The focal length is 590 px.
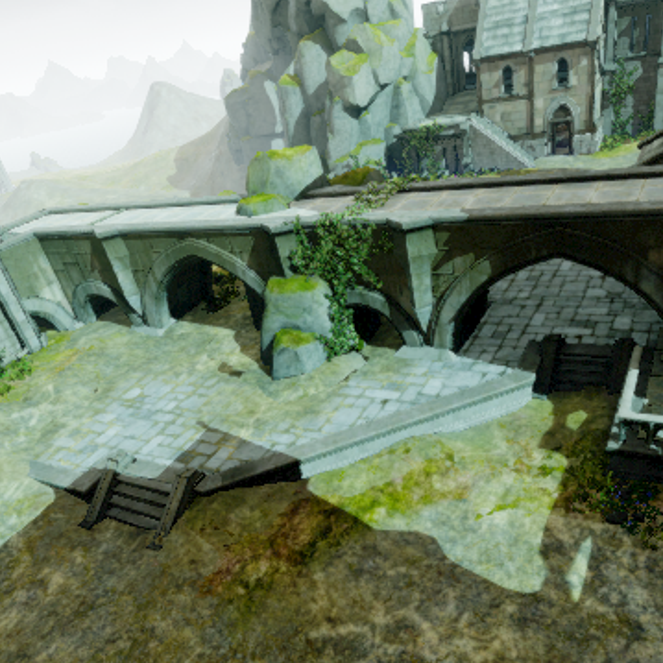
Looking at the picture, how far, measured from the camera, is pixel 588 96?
1746 inches

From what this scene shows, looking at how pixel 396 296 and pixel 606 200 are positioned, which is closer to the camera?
pixel 606 200

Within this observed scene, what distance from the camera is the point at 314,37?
53.1 meters

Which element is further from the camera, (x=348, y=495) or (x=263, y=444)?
(x=263, y=444)

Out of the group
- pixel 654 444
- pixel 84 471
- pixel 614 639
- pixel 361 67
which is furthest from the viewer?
pixel 361 67

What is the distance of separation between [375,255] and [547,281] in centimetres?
860

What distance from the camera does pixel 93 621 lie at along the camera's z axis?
14.6 meters

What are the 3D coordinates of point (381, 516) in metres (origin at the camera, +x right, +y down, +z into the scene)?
(1.40, 5.18, 15.91)

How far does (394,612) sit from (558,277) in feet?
54.9

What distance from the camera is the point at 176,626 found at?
46.3 ft

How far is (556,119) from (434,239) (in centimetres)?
3242

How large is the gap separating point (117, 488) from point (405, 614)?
10023 millimetres

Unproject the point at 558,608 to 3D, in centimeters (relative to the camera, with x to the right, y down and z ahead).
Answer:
(517, 630, 1254)

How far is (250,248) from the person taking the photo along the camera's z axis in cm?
2345

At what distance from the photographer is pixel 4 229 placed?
105 feet

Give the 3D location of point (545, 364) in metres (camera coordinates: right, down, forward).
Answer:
(7.20, 1.17, 19.51)

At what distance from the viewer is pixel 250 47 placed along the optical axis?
78547mm

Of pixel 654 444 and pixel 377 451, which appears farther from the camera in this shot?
pixel 377 451

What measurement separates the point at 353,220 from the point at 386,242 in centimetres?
134

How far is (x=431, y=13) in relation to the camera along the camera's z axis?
51874 mm

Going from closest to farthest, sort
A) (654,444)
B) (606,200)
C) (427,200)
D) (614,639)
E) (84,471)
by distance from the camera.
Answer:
1. (614,639)
2. (654,444)
3. (606,200)
4. (84,471)
5. (427,200)

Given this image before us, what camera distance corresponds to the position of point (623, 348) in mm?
18613

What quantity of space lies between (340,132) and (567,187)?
112 feet
